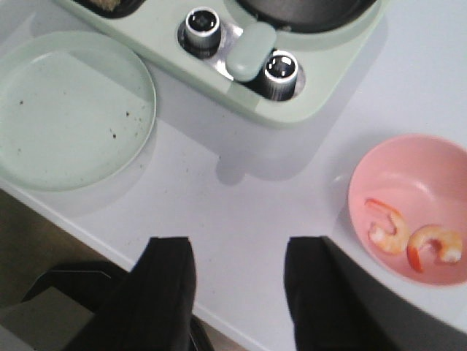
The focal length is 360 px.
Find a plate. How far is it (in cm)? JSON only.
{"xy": [78, 91], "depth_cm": 38.5}
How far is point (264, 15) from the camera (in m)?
0.337
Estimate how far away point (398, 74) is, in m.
0.401
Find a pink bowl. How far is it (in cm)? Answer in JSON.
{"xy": [414, 172], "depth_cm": 34.9}
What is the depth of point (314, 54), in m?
0.339
